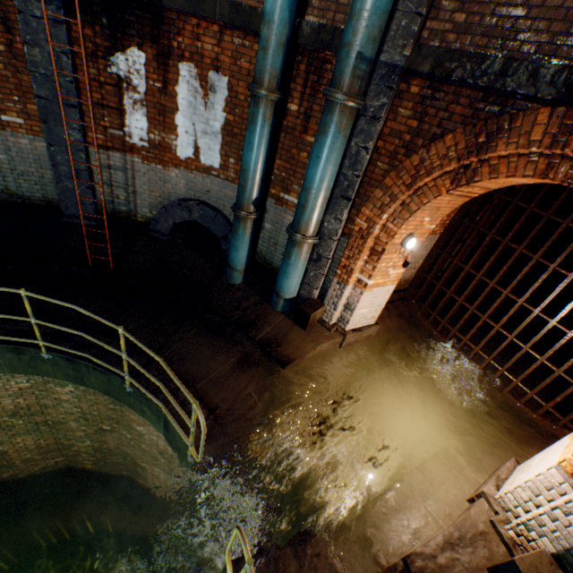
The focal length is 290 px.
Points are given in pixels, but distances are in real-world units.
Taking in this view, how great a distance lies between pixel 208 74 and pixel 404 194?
401 cm

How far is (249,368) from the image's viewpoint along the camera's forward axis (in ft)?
16.7

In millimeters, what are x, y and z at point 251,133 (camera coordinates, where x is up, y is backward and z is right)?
(2527, -4742, -585)

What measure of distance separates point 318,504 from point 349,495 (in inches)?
19.0

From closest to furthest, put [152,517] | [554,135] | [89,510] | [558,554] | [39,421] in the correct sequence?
[554,135], [558,554], [39,421], [152,517], [89,510]

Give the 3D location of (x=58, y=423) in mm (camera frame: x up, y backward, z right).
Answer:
(-2987, -6227, -4952)

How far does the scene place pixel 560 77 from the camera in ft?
9.33

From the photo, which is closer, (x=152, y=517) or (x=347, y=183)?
(x=347, y=183)

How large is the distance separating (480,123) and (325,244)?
108 inches

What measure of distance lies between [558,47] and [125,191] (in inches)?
287

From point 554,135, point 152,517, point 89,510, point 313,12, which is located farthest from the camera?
point 89,510

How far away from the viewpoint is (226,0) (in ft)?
14.4

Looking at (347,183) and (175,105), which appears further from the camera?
(175,105)

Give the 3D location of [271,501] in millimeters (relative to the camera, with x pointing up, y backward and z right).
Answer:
(-2912, -3875, -200)

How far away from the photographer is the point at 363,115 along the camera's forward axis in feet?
13.7

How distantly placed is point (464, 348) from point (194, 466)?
6.87 m

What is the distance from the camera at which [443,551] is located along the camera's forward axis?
3.46m

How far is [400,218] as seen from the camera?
4.50 m

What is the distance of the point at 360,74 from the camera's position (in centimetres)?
375

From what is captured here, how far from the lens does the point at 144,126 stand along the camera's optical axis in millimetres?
5684

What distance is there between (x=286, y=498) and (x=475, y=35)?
6219mm

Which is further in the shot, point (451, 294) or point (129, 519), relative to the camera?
point (129, 519)

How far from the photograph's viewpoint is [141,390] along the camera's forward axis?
4.29 metres
